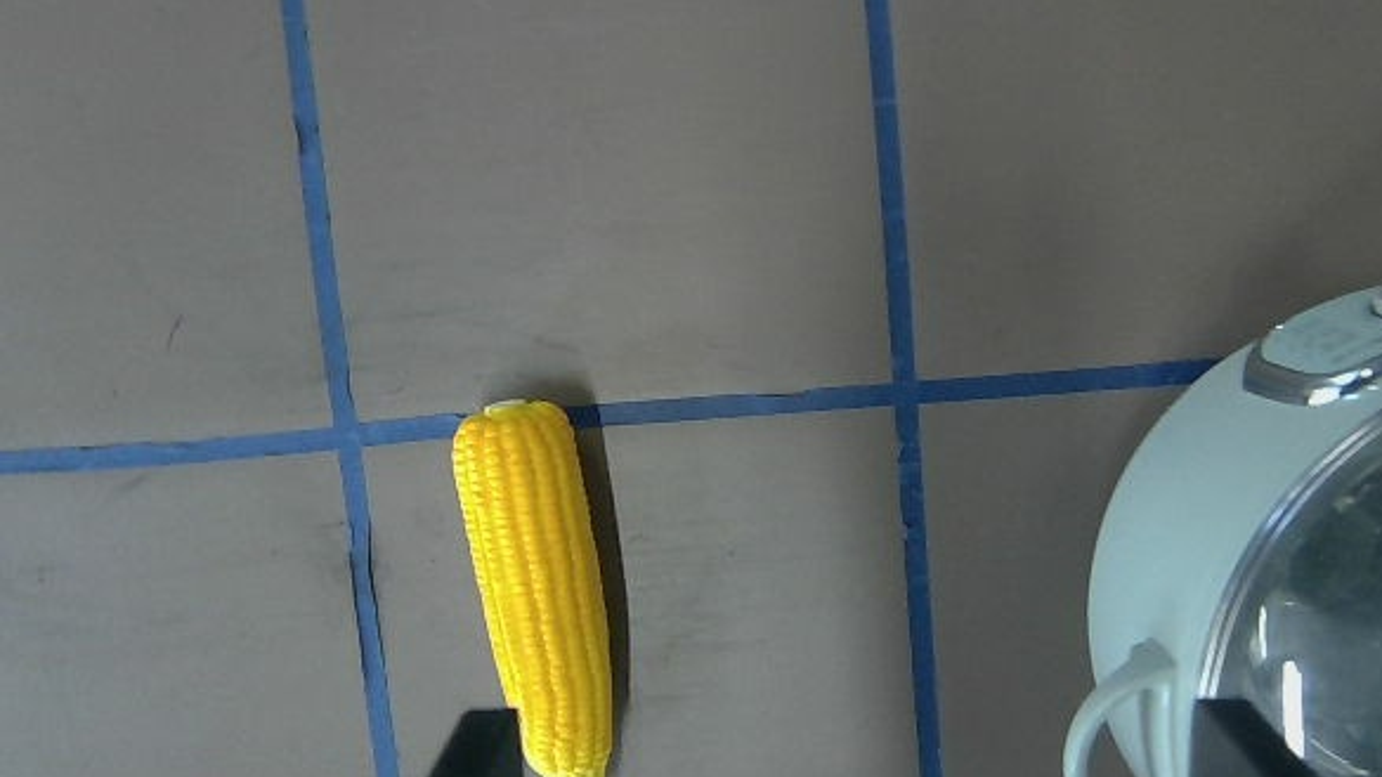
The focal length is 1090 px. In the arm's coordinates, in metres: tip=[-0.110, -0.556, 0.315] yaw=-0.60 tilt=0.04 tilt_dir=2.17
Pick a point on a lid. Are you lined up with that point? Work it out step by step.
Lid: pixel (1361, 629)
Where the gripper would land: (822, 407)
Error right in the picture: about 0.201 m
Error up in the picture: about -0.077 m
Picture right, in the arm's axes = (cos(yaw), sin(yaw)) = (cos(-0.60), sin(-0.60)) = (0.825, -0.565)
Picture up, in the arm's axes = (-sin(yaw), cos(yaw)) = (0.565, 0.825)
Move = error right * picture right + error up * picture up = 0.201 * (0.825, -0.565) + (-0.077) * (0.565, 0.825) = (0.122, -0.177) m
New position = tip + move = (-0.110, -0.556) + (0.122, -0.177) = (0.012, -0.733) m
Length of the move = sqrt(0.122^2 + (-0.177)^2) = 0.215 m
Lined up (within 0.02 m)? 0.215 >= 0.02, so no
